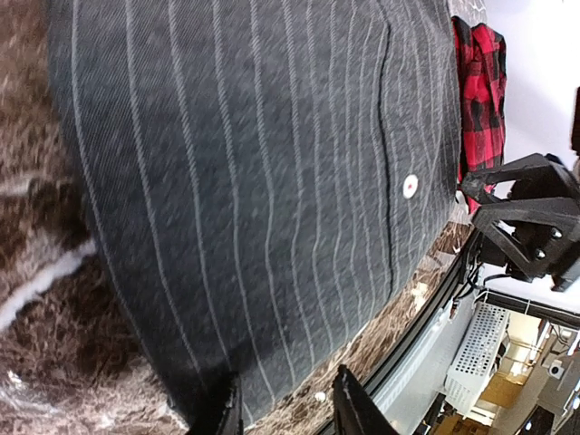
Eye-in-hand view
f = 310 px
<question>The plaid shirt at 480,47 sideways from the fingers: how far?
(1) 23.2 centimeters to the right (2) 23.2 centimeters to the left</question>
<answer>(1)</answer>
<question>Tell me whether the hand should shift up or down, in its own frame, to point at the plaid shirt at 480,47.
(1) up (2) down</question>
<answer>(1)</answer>
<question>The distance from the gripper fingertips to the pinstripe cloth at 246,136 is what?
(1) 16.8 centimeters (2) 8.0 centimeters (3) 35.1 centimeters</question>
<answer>(2)</answer>
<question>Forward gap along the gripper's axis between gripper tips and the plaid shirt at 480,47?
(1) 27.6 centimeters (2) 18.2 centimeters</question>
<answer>(1)</answer>
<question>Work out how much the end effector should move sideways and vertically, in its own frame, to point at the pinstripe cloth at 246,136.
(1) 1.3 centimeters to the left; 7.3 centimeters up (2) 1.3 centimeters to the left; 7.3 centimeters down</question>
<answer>(1)</answer>
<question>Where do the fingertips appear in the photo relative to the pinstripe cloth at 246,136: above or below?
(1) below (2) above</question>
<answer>(1)</answer>
